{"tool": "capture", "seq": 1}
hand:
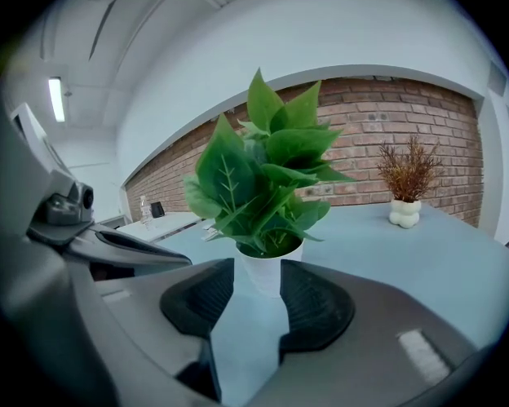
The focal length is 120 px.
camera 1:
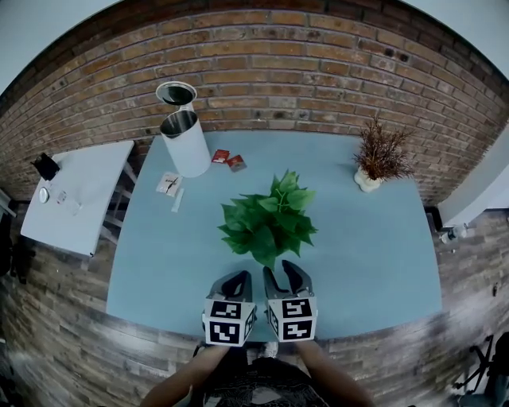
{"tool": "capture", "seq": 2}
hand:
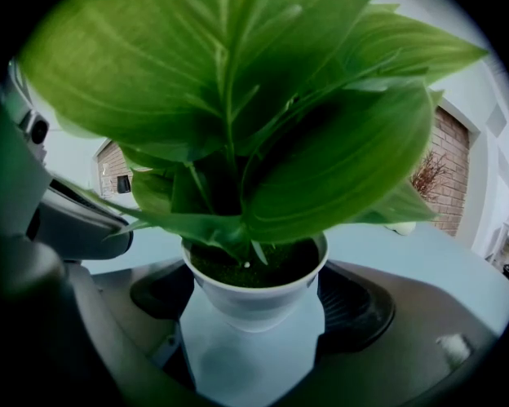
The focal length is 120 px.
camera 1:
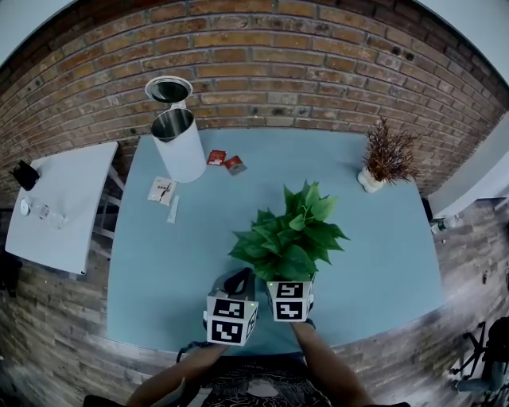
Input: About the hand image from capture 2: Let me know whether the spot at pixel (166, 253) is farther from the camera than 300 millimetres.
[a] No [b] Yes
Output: a
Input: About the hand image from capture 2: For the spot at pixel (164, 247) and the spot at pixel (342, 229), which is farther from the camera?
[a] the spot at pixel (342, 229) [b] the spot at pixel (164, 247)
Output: a
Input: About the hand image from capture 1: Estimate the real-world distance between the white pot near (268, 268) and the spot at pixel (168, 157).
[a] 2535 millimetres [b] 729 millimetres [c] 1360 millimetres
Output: c
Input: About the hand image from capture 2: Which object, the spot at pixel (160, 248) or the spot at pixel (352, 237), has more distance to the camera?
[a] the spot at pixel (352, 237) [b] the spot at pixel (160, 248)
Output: a
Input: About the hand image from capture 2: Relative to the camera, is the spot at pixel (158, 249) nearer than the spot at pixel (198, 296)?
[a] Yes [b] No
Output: b
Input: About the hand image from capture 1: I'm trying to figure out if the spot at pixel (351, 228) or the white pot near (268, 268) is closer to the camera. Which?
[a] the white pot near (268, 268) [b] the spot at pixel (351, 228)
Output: a
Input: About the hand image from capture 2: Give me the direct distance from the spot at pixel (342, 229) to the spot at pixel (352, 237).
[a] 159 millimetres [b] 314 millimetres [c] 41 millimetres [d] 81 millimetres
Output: c
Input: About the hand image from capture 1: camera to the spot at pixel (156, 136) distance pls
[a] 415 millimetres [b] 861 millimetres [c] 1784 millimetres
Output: b
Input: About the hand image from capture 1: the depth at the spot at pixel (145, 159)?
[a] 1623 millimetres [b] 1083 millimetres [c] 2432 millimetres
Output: b
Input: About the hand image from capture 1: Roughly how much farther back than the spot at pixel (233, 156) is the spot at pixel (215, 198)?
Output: 26 millimetres
